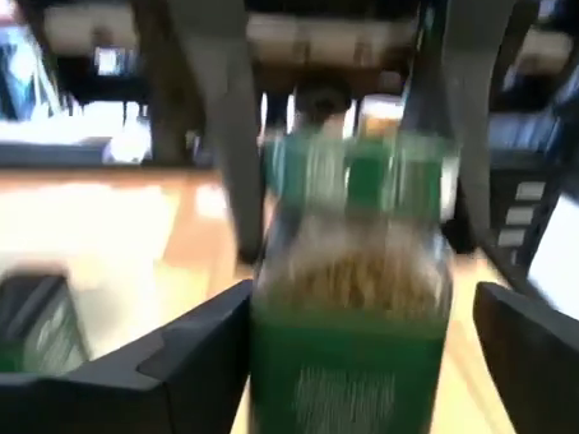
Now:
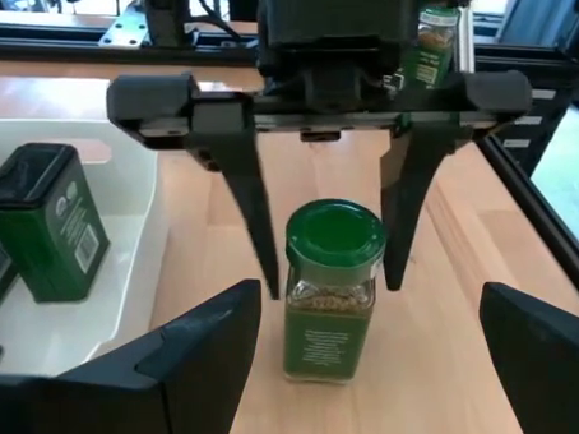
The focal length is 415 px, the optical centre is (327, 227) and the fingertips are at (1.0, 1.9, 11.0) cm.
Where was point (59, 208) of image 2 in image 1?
[40, 340]
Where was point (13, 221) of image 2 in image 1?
out of view
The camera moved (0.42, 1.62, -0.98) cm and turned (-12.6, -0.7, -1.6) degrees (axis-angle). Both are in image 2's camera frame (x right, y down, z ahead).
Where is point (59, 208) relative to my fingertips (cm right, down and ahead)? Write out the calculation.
Same point in image 1: (40, 340)
Lens distortion: small
Corrected for the turn = (40, 340) rotated by (12.6, 0.7, 1.6) degrees = (55, 238)
Parallax in y = 238 - 208 = 30 px
Pixels from centre = 238 - 227 = 11 px
Depth = (focal length × move down - pixels from centre × move ahead) / parallax = (415 × 1.62 - 11 × (-0.98)) / 30 = (672.3 - (-10.78)) / 30 = 683.08 / 30 = 22.8 cm
Right of the camera ≈ -14.9 cm
Down from the camera ≈ -1.1 cm
From the fingertips = (right, down, depth) - fingertips = (-14.9, -1.1, 22.8) - (1.0, 1.9, 11.0) = (-15.9, -3.0, 11.8) cm
Between the fingers? no
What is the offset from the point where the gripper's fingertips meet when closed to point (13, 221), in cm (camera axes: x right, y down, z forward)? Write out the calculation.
Same point in image 1: out of view, so can't triangulate
Depth ≈ 21.6 cm
Right of the camera ≈ -16.6 cm
Down from the camera ≈ -0.3 cm
From the fingertips = (right, down, depth) - fingertips = (-16.6, -0.3, 21.6) - (1.0, 1.9, 11.0) = (-17.6, -2.2, 10.6) cm
Between the fingers? no
